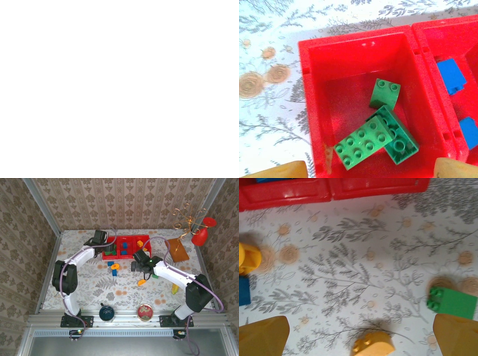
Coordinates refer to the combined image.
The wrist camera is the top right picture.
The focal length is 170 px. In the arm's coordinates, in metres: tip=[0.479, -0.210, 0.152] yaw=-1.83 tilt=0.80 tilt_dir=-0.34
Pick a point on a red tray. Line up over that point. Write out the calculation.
Red tray: pixel (315, 109)
Going straight down, the gripper lands at: (362, 167)
Error right in the picture ≈ -0.044 m
Error up in the picture ≈ 0.048 m
Picture right, in the arm's axes = (cos(yaw), sin(yaw)) = (cos(-1.83), sin(-1.83)) = (-0.256, -0.967)
Picture up, in the arm's axes = (-sin(yaw), cos(yaw)) = (0.967, -0.256)
Move = error right * picture right + error up * picture up = -0.044 * (-0.256, -0.967) + 0.048 * (0.967, -0.256) = (0.058, 0.030) m
Goal = tip + move = (0.479, -0.210) + (0.058, 0.030) = (0.537, -0.180) m
Distance to move = sqrt(0.058^2 + 0.030^2) = 0.065 m
Already lined up (within 0.02 m)? 0.065 >= 0.02, so no
